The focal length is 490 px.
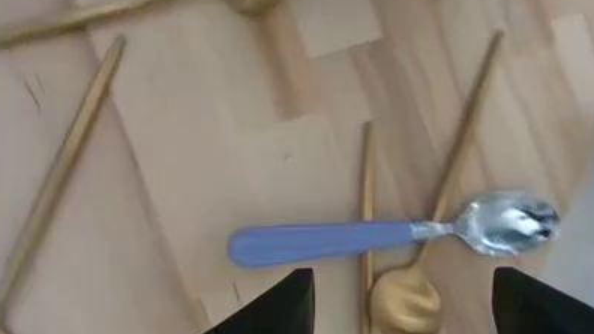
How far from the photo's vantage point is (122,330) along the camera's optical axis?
22.9 centimetres

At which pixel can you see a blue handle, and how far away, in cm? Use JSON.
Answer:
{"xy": [384, 235], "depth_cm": 22.9}

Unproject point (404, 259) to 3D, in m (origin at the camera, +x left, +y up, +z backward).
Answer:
(-0.055, -0.048, -0.242)

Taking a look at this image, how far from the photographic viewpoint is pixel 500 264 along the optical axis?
0.810 ft

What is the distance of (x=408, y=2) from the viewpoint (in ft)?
0.845

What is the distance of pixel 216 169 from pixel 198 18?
0.073 m

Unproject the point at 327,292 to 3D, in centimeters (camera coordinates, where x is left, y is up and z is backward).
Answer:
(-1.6, -6.2, -23.8)

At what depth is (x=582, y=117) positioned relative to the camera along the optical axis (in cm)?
26.0

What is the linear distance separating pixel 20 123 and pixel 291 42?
0.419 ft

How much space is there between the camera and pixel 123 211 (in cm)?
23.5

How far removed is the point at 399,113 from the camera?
251mm

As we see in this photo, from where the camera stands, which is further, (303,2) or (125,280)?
(303,2)

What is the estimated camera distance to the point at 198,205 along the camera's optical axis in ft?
0.781

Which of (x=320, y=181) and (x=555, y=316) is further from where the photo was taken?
(x=320, y=181)

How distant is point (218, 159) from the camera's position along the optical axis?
241mm
